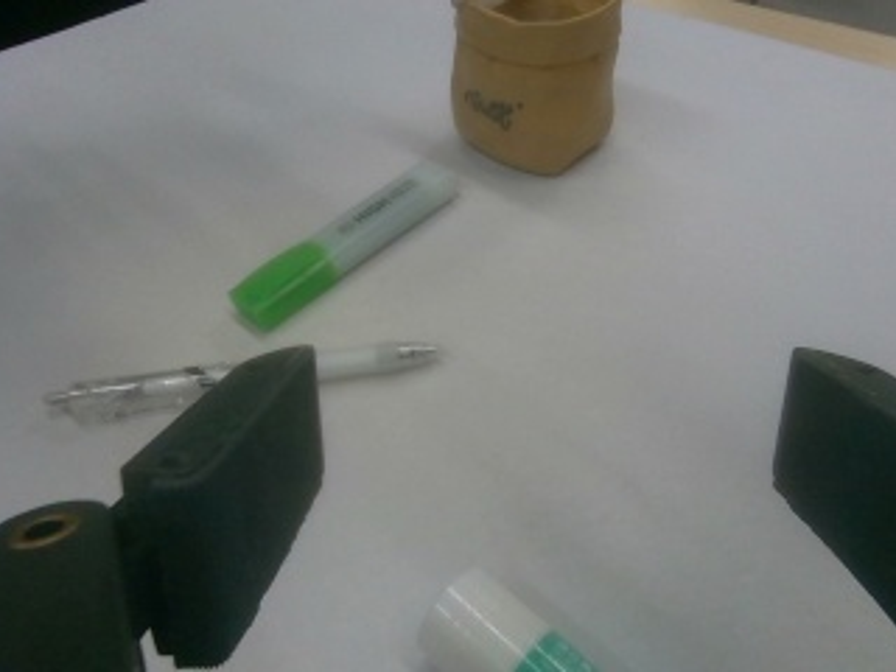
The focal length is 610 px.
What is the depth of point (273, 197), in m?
0.315
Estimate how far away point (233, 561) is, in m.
0.069
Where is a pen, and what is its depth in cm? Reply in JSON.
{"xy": [107, 399], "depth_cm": 22.5}
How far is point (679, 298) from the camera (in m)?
0.251
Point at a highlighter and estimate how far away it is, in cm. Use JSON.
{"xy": [306, 273], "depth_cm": 25.6}
